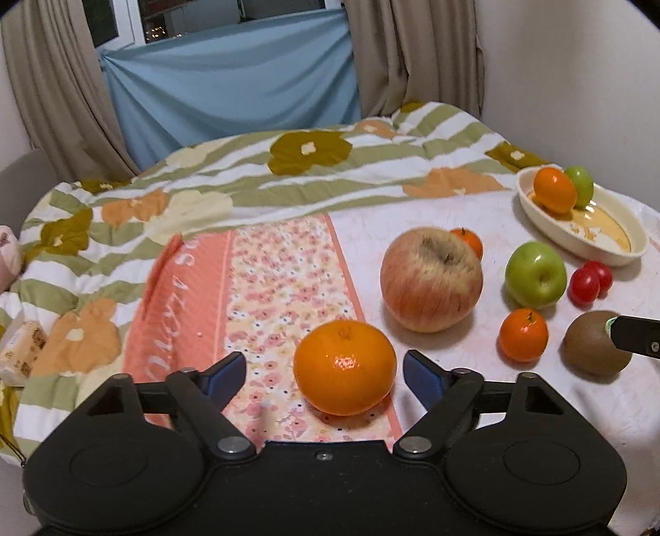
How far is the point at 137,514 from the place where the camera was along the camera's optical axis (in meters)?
0.034

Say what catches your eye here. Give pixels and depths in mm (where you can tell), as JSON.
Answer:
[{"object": "blue sheet", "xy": [231, 87], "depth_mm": 1149}, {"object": "packet", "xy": [21, 346]}, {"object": "large orange", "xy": [345, 367], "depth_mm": 150}, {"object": "flowered quilt", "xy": [256, 182], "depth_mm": 820}]

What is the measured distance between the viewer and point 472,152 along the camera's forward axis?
789mm

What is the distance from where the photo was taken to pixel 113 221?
0.741 meters

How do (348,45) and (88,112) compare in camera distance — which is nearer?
(88,112)

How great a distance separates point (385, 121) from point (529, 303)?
3.978ft

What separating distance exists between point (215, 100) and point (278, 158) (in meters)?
0.651

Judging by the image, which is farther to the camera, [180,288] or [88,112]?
[88,112]

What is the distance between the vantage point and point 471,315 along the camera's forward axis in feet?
0.712

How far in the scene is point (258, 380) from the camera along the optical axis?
0.199 metres

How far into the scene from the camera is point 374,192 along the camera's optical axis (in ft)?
2.288

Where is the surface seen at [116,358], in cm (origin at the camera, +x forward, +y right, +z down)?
(45.5, -37.7, 13.1)

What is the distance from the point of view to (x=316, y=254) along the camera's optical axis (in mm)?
290

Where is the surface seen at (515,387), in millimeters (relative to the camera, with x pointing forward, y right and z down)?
(82, 62, 33)

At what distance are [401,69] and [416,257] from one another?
1221mm

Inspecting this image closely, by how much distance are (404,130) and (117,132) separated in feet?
4.122

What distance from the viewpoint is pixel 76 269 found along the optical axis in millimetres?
625

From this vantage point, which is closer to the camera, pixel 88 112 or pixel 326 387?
pixel 326 387
